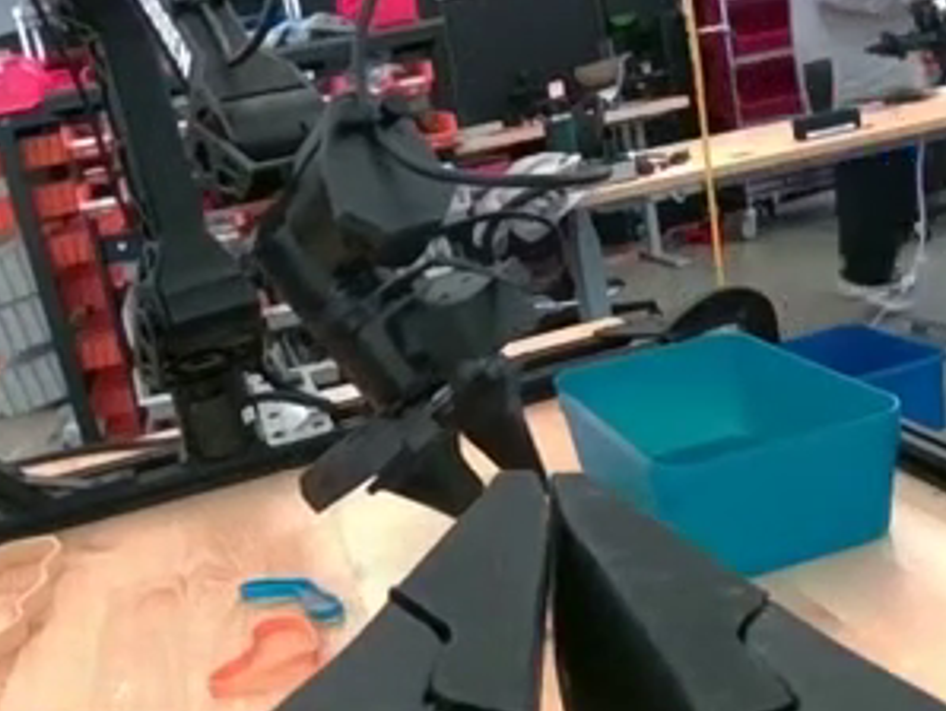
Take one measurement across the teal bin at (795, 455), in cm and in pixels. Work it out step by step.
Real size ≈ 20.4 cm
Edge pixels: (562, 378), (887, 513)
Size in the image = √((887 - 562)² + (513 - 378)²) = 352 px
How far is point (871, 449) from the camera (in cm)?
48.9
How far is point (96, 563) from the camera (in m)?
0.659
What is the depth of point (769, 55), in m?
3.519
